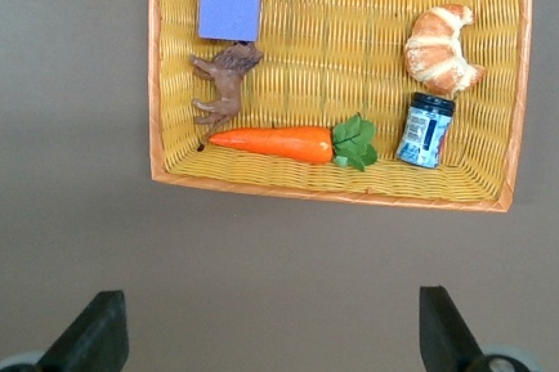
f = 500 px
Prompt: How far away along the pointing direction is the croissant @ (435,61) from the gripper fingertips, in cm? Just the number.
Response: 37.6

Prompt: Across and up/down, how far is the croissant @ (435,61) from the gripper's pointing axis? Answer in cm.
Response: 15.0 to the right, 7.3 up

